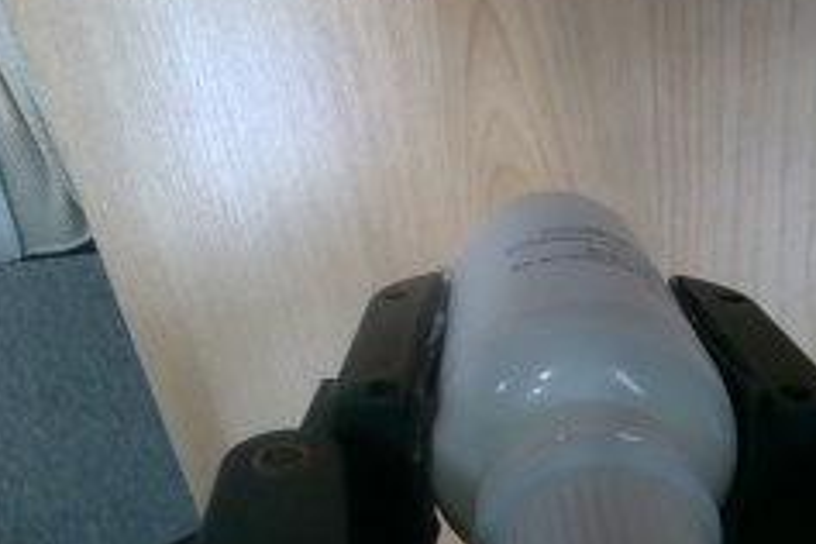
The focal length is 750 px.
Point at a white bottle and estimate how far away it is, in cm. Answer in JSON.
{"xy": [587, 421], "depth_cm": 7.1}
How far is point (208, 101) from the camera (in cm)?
21.0
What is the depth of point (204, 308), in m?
0.234
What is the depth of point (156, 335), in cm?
23.7
